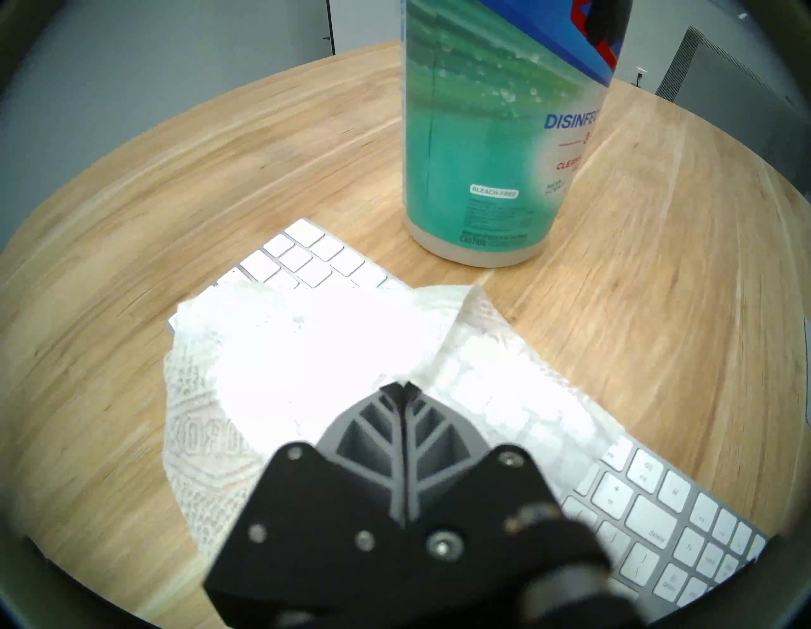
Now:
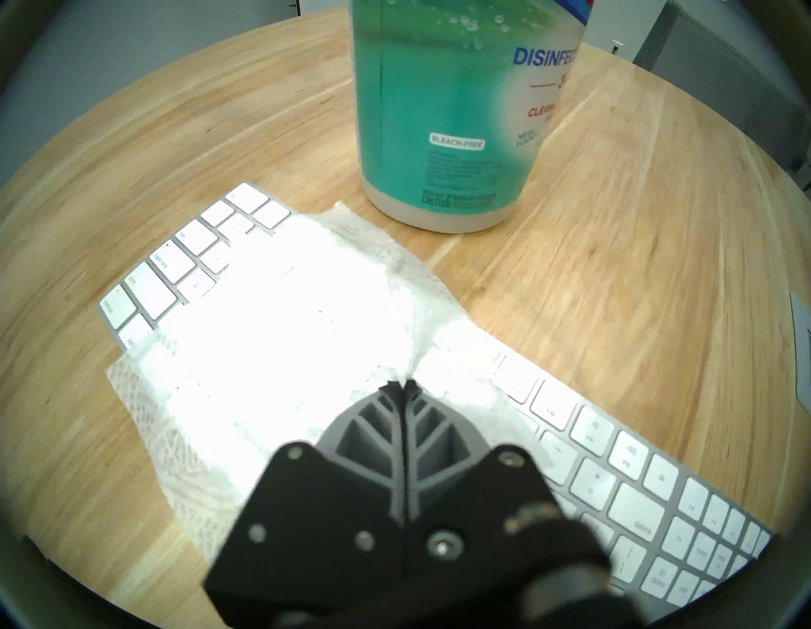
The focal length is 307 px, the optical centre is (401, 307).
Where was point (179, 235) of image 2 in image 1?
[244, 263]
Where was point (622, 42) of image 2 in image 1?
[646, 69]
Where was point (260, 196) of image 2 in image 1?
[316, 231]
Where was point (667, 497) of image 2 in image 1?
[679, 510]
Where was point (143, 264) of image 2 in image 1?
[210, 288]
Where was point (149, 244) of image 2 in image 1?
[214, 269]
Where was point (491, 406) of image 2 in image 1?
[522, 426]
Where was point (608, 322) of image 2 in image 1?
[629, 351]
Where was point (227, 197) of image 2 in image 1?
[286, 231]
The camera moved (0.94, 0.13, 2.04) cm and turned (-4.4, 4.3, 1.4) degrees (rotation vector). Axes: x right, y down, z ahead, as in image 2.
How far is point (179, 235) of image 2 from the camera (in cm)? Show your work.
Match in image 1: (244, 263)
Lens distortion: too large to triangulate
Depth by eye ≈ 16.1 cm
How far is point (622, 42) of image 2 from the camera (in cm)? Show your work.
Match in image 1: (646, 69)
Lens distortion: too large to triangulate
Depth by eye ≈ 144.1 cm
